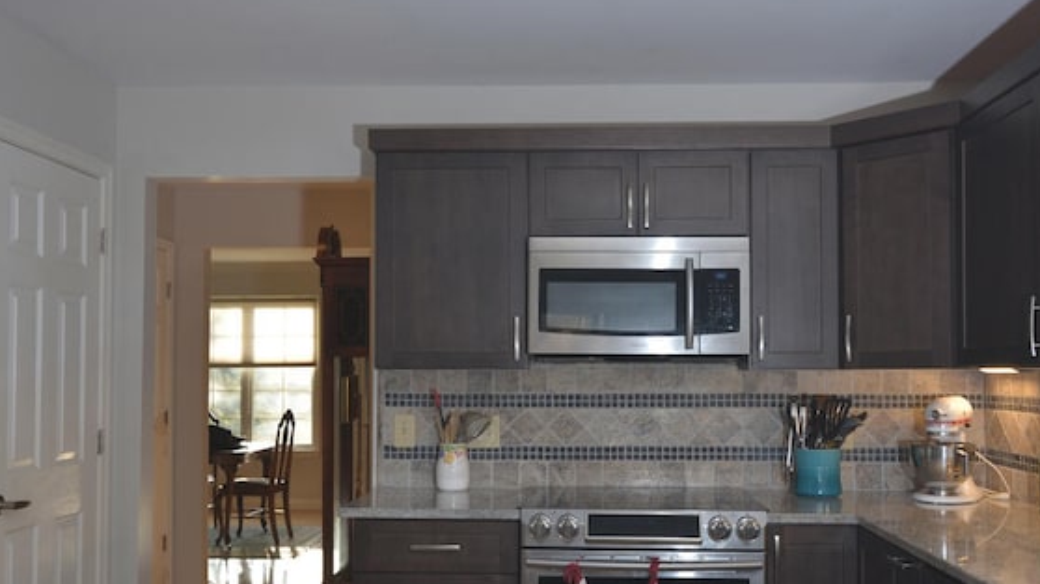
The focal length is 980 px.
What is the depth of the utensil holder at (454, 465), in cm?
355.5
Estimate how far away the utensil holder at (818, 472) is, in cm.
347.9
